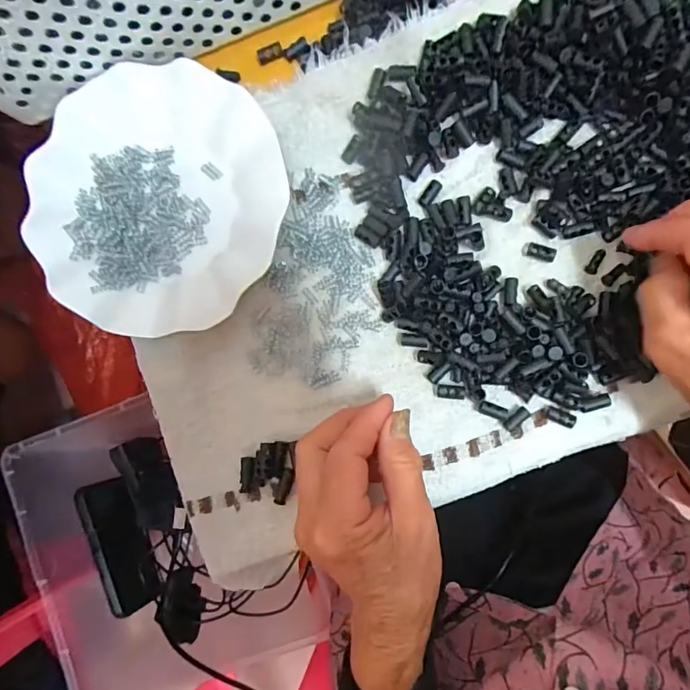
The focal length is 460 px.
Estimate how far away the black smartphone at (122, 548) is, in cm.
58.3
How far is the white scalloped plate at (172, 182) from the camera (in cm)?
32.1
